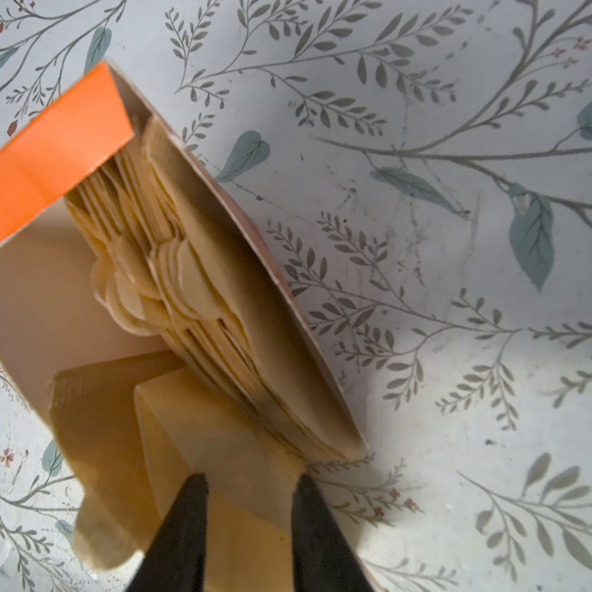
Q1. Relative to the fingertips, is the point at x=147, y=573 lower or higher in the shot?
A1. lower

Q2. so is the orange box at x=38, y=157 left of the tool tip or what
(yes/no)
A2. yes

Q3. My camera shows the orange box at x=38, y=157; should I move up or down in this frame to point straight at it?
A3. up

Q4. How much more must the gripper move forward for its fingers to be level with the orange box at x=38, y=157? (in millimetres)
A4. 25 mm

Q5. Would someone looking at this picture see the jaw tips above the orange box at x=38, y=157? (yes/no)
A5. no

